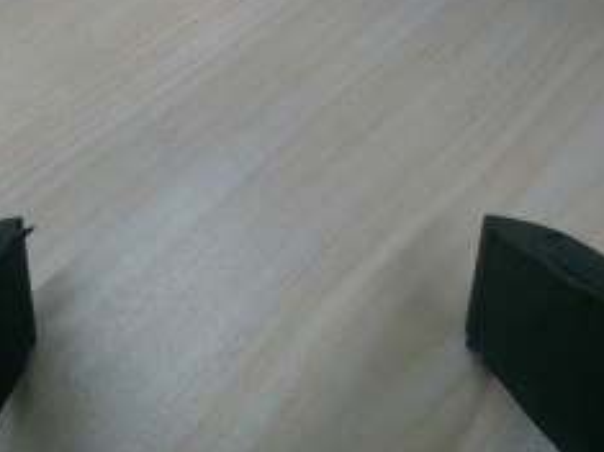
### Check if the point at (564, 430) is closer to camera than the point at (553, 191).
yes

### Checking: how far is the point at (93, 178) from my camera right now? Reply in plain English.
I'd estimate 118 mm.

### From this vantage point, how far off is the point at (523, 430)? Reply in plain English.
That's 110 mm.

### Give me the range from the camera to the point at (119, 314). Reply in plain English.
Close to 105 mm.

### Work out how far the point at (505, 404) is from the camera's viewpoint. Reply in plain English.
Somewhere near 112 mm.

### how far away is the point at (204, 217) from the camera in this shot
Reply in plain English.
The depth is 118 mm.

